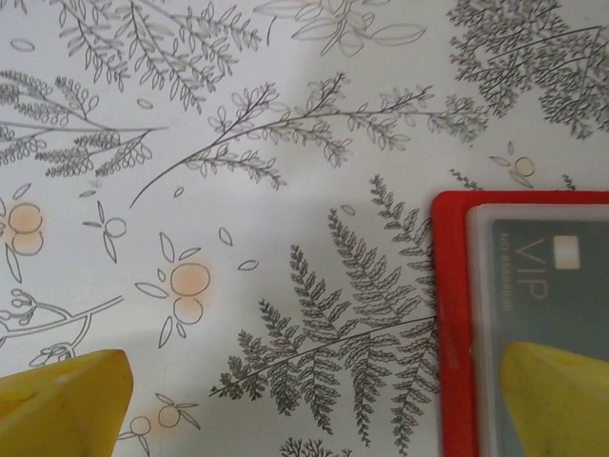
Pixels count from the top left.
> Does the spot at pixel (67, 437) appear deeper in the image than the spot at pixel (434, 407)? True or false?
False
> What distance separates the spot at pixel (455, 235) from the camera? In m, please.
About 0.128 metres
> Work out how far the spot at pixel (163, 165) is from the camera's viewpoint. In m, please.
About 0.127 metres
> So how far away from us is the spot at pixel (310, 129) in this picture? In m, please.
About 0.132 metres
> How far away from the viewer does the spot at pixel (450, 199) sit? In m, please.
About 0.129 metres
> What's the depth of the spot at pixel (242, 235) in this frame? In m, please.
About 0.126 metres
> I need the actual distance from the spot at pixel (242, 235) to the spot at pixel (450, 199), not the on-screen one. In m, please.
About 0.073 metres
